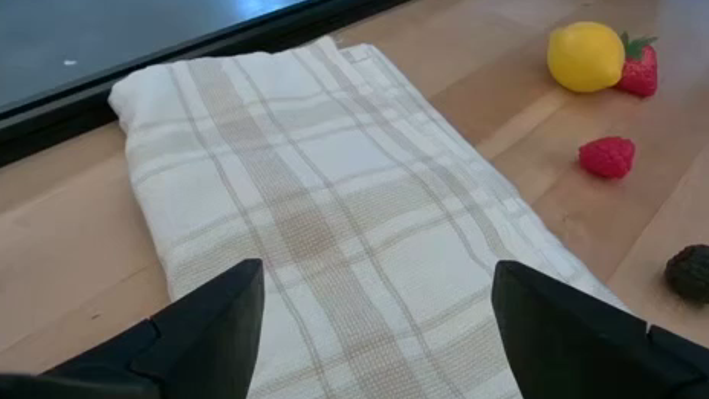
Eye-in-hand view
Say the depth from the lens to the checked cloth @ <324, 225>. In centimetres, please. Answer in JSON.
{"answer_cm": 21.9}
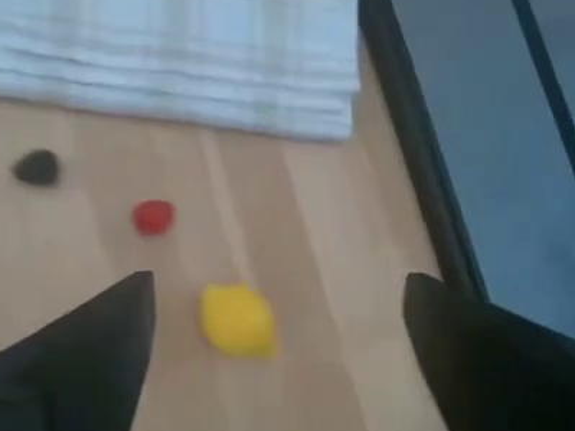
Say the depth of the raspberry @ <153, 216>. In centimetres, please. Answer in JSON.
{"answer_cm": 29.2}
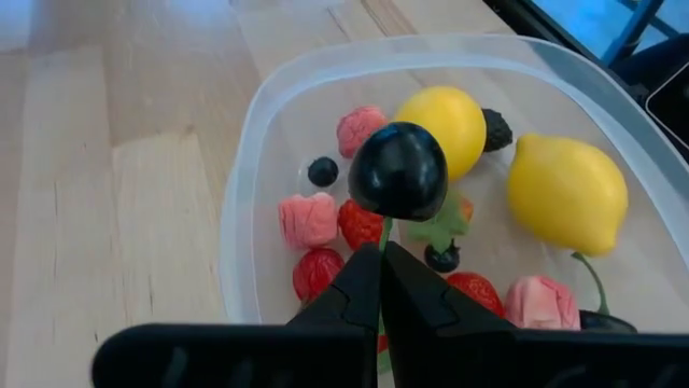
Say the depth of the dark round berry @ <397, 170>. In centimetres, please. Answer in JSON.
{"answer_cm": 9.6}
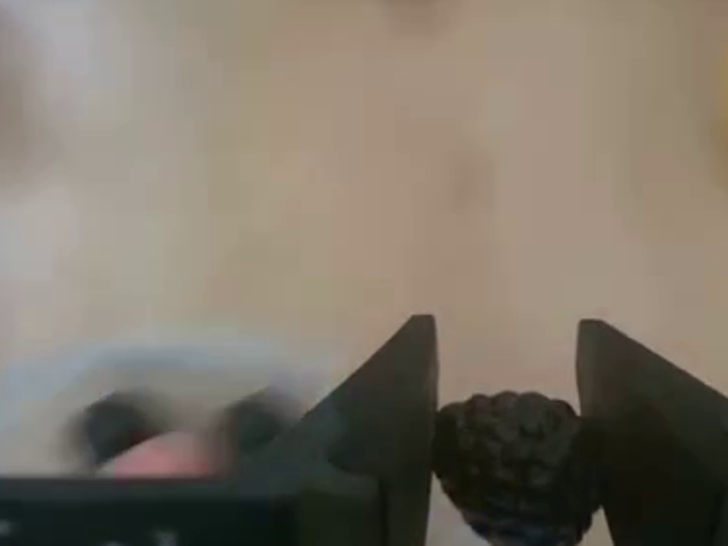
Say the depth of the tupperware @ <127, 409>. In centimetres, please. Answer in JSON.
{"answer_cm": 21.2}
